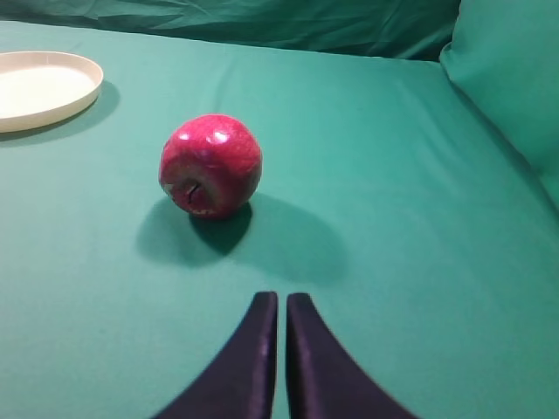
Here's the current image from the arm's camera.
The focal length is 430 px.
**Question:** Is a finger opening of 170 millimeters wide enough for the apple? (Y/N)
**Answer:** Y

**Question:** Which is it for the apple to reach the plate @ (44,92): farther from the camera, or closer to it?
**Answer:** farther

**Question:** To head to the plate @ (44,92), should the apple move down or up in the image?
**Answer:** up

